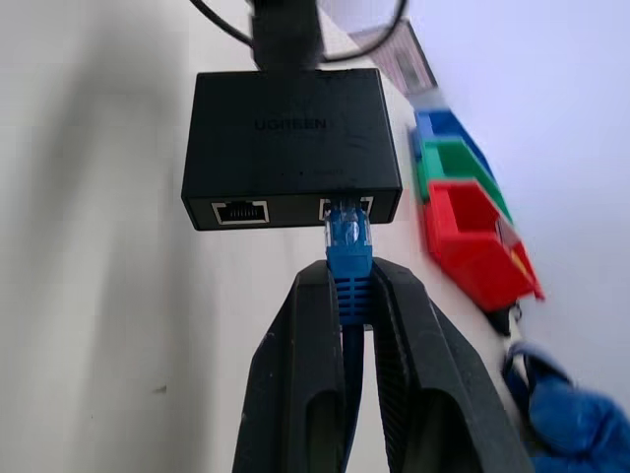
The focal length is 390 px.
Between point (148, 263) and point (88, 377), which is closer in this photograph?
point (88, 377)

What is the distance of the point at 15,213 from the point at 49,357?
0.061 metres

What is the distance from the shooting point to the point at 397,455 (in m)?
0.065

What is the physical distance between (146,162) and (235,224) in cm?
13.2

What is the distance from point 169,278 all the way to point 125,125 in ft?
0.316

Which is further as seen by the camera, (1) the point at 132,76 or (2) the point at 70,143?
(1) the point at 132,76

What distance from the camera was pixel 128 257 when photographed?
0.186 m

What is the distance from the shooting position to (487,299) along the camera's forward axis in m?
0.530

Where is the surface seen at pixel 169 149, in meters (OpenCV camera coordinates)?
(-0.088, -0.054, 0.242)

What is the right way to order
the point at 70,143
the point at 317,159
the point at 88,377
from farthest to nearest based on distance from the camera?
the point at 70,143
the point at 88,377
the point at 317,159

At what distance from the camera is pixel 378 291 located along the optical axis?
0.279 feet

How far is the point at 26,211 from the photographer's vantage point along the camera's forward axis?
160mm

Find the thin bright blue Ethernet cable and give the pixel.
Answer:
(346, 258)

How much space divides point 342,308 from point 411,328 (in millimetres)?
27

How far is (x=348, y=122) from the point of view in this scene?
0.117 metres

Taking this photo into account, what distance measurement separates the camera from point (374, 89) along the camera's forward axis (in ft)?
0.412

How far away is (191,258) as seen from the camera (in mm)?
214

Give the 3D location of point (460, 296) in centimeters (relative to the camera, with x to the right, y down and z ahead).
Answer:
(20.0, 8.0, 51.6)
